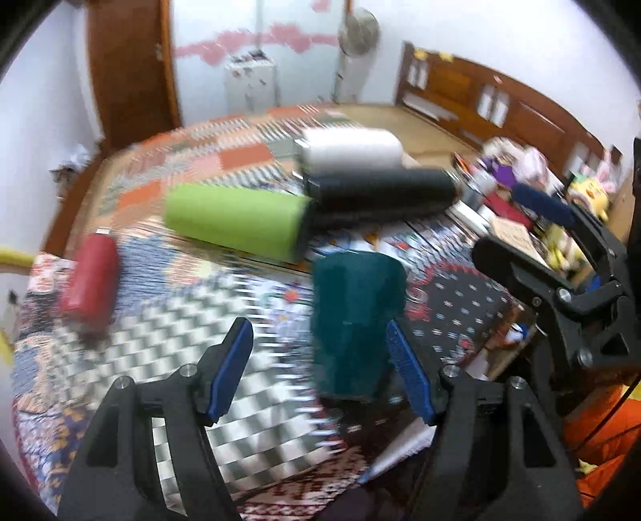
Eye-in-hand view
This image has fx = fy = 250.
<question>Find a dark teal cup. Give the pixel, then the depth in cm.</question>
<answer>(353,325), 13.3 centimeters</answer>
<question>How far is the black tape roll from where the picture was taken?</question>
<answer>The camera can't see the black tape roll from here.</answer>
<question>distance from camera to the spot at pixel (407,279)?</question>
<answer>Around 24.0 centimeters.</answer>
